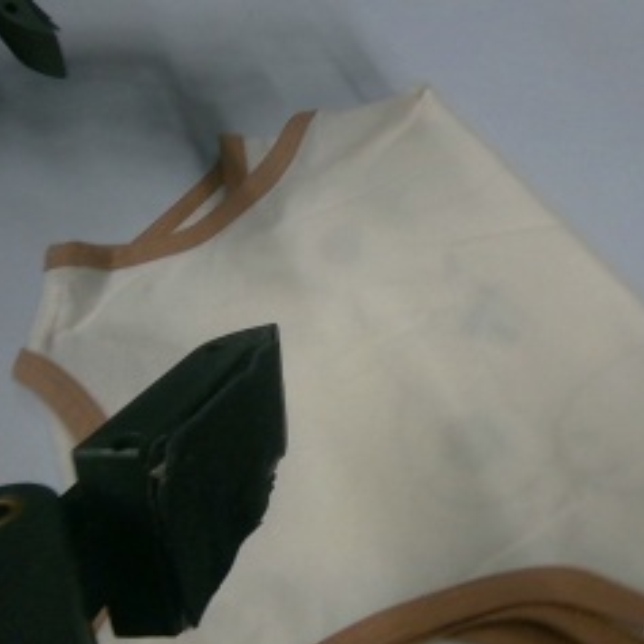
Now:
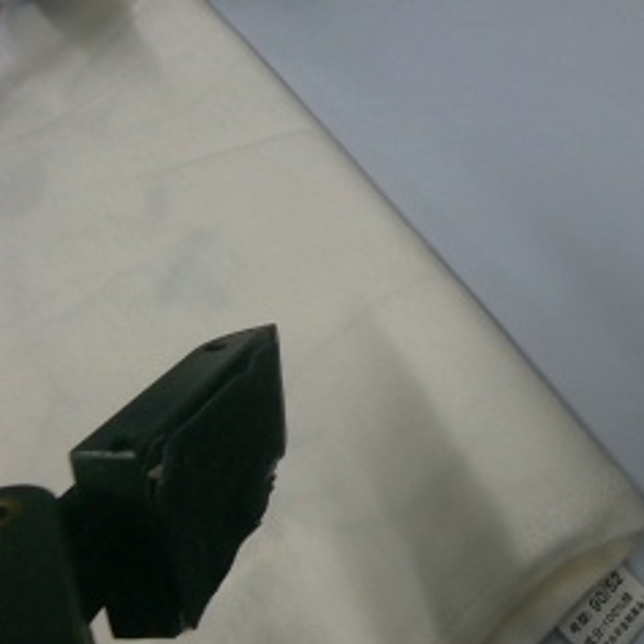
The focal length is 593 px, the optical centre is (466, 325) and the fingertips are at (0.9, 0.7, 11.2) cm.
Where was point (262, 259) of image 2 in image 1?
[537, 311]
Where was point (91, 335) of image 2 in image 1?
[421, 352]
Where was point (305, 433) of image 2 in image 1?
[591, 430]
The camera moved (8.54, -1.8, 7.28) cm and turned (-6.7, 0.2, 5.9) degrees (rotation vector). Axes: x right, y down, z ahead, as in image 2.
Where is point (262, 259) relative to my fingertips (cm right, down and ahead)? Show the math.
Same point in image 1: (537, 311)
Lens distortion: small
With the camera's turn undone = (537, 311) rotated by (6.7, -0.2, -5.9) degrees = (530, 234)
Parallax in x = 530 - 262 = 268 px
Pixels from centre = 530 - 466 = 64 px
Depth = (focal length * move right - pixels from centre * move ahead) / parallax = (593 * 8.54 - 64 * 7.28) / 268 = (5064.22 - 465.92) / 268 = 4598.3 / 268 = 17.2 cm
Right of the camera = (x - centre x) * depth / focal length = (262 - 466) * 17.2 / 593 = -5.9 cm
Down from the camera = (y - centre y) * depth / focal length = (259 - 325) * 17.2 / 593 = -1.9 cm
From the fingertips = (right, down, depth) - fingertips = (-5.9, -1.9, 17.2) - (0.9, 0.7, 11.2) = (-6.8, -2.6, 6.0) cm
Is that point where the fingertips would close? no
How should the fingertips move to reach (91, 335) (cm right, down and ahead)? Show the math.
Same point in image 1: (421, 352)
Lens distortion: small
With the camera's turn undone = (421, 352) rotated by (6.7, -0.2, -5.9) degrees = (418, 287)
Parallax in x = 418 - 91 = 327 px
Pixels from centre = 418 - 466 = -48 px
Depth = (focal length * move right - pixels from centre * move ahead) / parallax = (593 * 8.54 - (-48) * 7.28) / 327 = (5064.22 - (-349.44)) / 327 = 5413.66 / 327 = 16.6 cm
Right of the camera = (x - centre x) * depth / focal length = (91 - 466) * 16.6 / 593 = -10.5 cm
Down from the camera = (y - centre y) * depth / focal length = (335 - 325) * 16.6 / 593 = 0.3 cm
From the fingertips = (right, down, depth) - fingertips = (-10.5, 0.3, 16.6) - (0.9, 0.7, 11.2) = (-11.4, -0.4, 5.4) cm
Is that point where the fingertips would close? no
